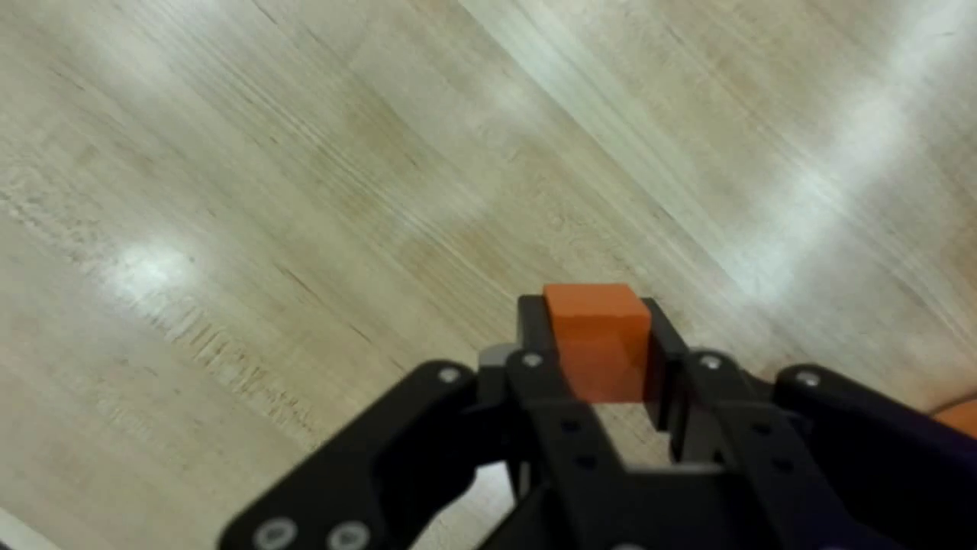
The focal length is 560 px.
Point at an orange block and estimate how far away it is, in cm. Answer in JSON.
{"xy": [598, 312], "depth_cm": 15.3}
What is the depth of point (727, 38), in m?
0.25
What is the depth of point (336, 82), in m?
0.25
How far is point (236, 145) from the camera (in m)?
0.26
